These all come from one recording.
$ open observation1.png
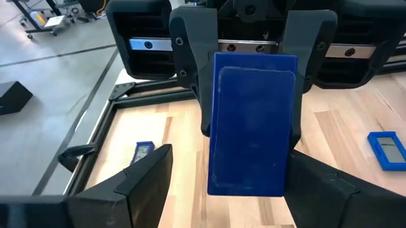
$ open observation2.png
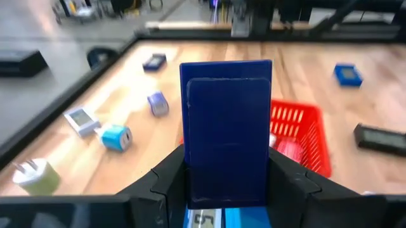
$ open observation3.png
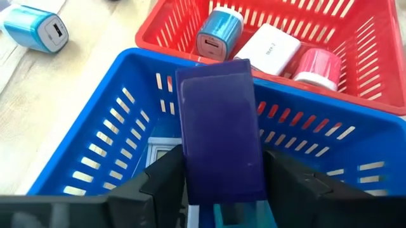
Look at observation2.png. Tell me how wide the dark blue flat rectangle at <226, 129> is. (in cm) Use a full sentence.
In reality, the dark blue flat rectangle at <226, 129> is 3.4 centimetres wide.
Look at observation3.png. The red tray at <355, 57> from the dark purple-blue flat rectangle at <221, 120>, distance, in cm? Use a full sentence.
From the red tray at <355, 57> to the dark purple-blue flat rectangle at <221, 120> it is 13.0 centimetres.
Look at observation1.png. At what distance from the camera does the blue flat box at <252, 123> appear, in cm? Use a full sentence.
The depth at the blue flat box at <252, 123> is 8.2 centimetres.
